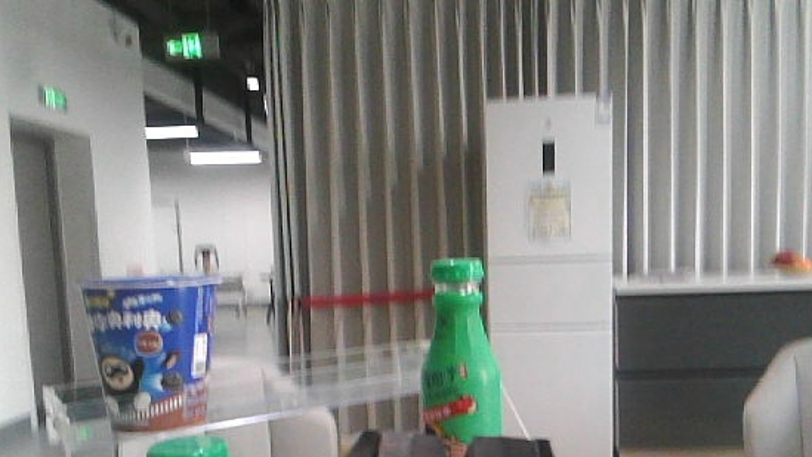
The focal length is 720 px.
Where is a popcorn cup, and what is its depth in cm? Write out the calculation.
Pixel: (151, 324)
Edge pixels: (149, 278), (155, 429)
Size in the image = √((155 − 149)² + (429 − 278)²) = 151 px
Real size ≈ 10.4 cm
Depth = focal length × real size / size in the image = 720 × 10.4 / 151 = 49.6 cm
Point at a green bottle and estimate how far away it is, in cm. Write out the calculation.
Pixel: (460, 369)
Edge pixels: (423, 371), (499, 367)
Size in the image = √((499 − 423)² + (371 − 367)²) = 76 px
Real size ≈ 6.1 cm
Depth = focal length × real size / size in the image = 720 × 6.1 / 76 = 57.8 cm
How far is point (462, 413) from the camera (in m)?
0.563
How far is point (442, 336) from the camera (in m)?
0.572
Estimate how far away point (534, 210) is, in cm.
340.6
